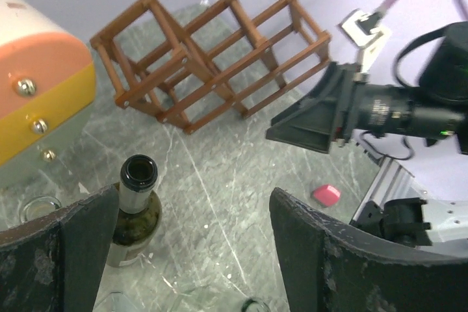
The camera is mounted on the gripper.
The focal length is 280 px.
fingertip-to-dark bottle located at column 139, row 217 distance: 15.3 cm
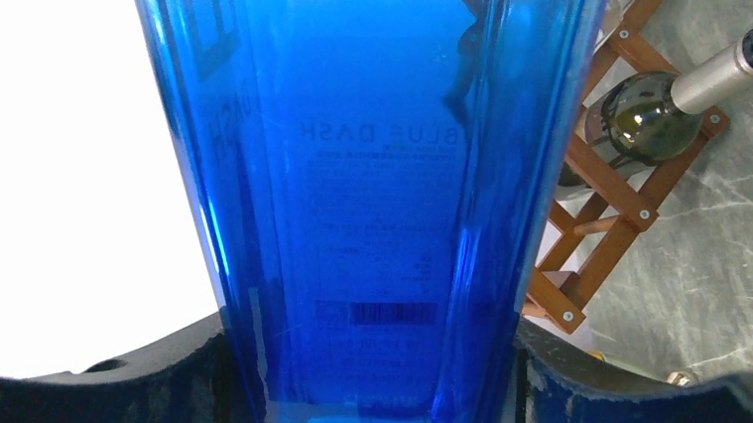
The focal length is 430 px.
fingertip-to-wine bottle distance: 27.8 cm
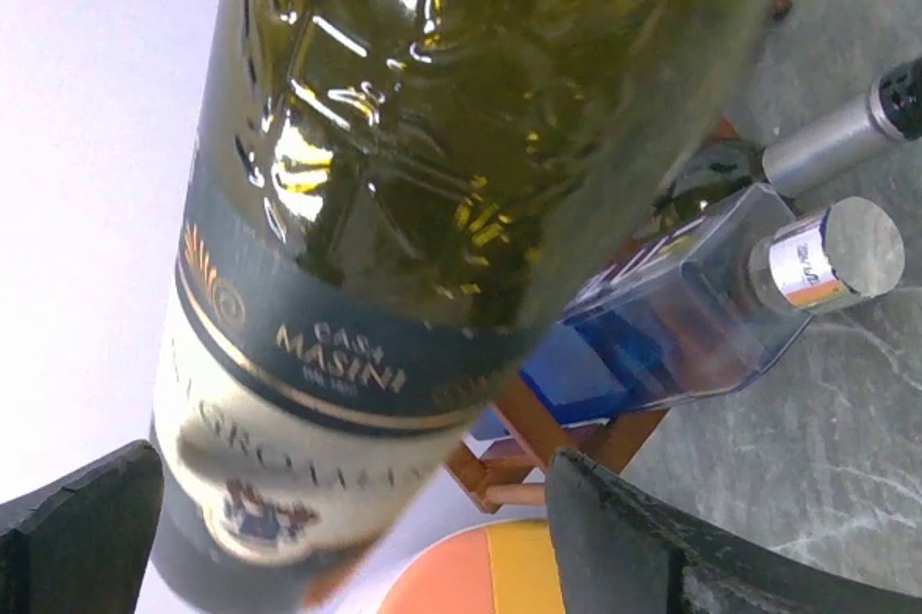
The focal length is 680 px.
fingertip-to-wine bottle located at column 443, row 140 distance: 8.1 cm
